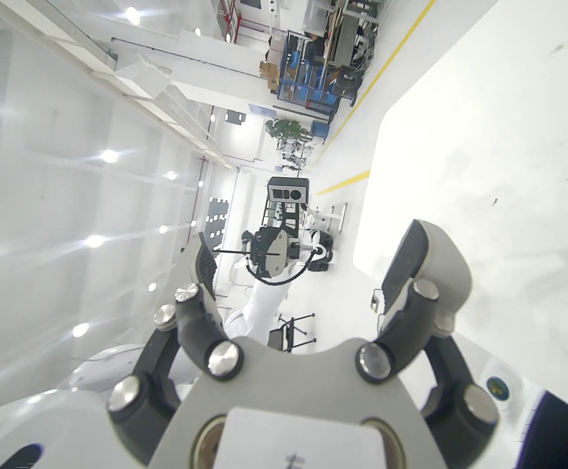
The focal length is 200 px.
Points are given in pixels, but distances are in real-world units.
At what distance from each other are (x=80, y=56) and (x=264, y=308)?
5679mm

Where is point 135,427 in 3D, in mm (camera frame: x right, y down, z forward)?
(-44, 55, 52)

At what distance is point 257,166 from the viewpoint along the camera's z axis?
732.7 centimetres

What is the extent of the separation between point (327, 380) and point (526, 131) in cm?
41.4

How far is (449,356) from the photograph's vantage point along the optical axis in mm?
65

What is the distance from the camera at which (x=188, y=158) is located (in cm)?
684.4

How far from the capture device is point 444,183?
0.400m

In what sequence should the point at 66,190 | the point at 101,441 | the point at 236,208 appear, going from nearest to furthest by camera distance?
the point at 101,441 → the point at 66,190 → the point at 236,208

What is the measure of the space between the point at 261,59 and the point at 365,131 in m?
3.530

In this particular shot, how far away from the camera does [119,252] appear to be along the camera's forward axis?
4846mm

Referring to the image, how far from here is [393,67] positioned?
2284 millimetres

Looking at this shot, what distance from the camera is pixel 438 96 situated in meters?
0.469

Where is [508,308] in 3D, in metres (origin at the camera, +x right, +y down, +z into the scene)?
(0.267, 0.114, 0.254)

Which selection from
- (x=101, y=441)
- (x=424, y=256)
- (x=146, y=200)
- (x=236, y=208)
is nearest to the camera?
(x=424, y=256)

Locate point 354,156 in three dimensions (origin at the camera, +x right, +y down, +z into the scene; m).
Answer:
(0.813, -0.948, 2.978)

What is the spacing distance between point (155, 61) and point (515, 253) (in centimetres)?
619.2

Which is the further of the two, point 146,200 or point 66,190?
point 146,200

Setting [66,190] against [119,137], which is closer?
[66,190]

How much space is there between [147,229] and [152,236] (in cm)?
28.6

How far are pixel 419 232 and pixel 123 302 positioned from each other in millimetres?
7186

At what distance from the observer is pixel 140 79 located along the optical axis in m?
3.893

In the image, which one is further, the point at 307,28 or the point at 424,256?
the point at 307,28

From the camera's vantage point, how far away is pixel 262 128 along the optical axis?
702.2 cm
